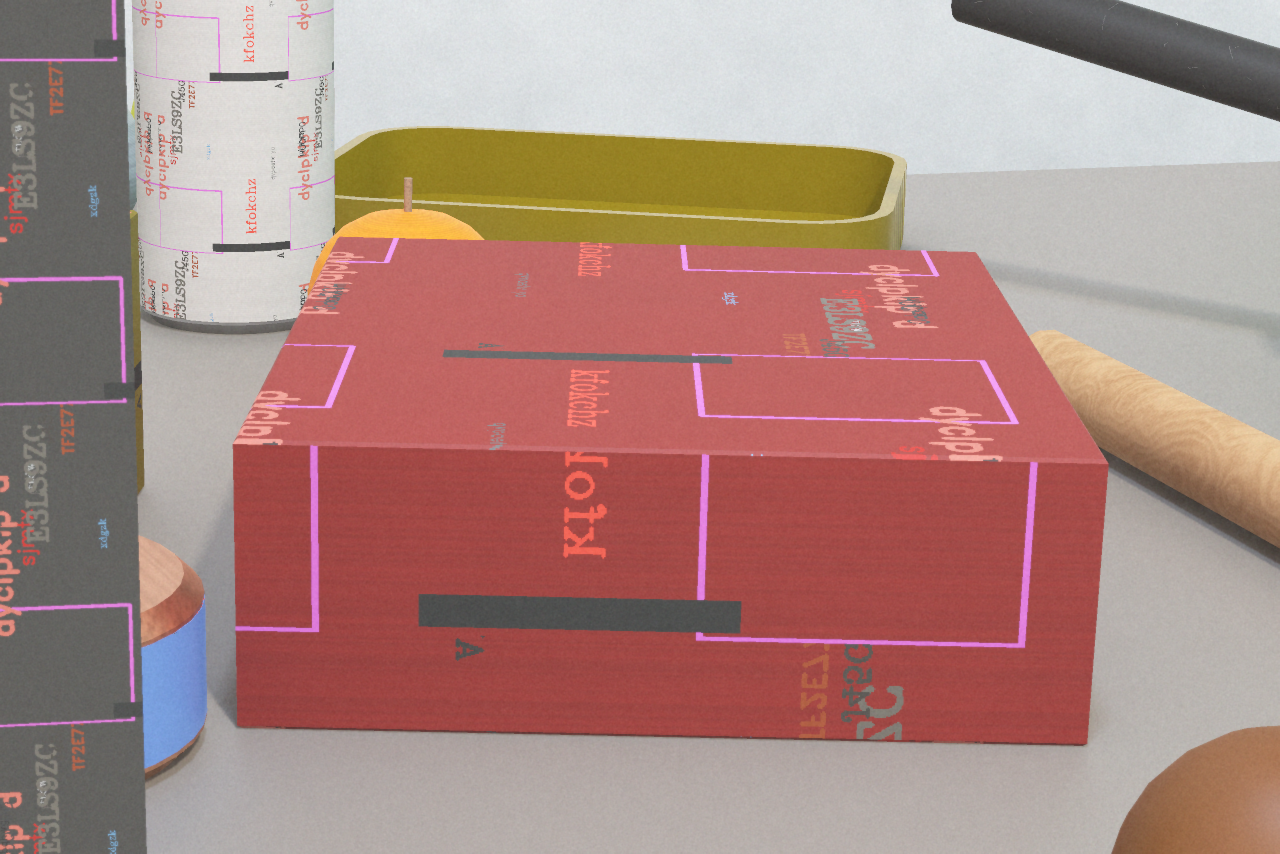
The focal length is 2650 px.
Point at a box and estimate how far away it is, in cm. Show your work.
Location: (665, 500)
Edge pixels: (233, 481), (1105, 499)
Size in the image = √((1105 − 233)² + (499 − 481)²) = 872 px
Physical size ≈ 17.7 cm
Depth = focal length × physical size ÷ size in the image = 2650 × 17.7 ÷ 872 = 53.8 cm
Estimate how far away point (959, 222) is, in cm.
109.8
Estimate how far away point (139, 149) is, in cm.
87.8
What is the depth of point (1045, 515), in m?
0.54
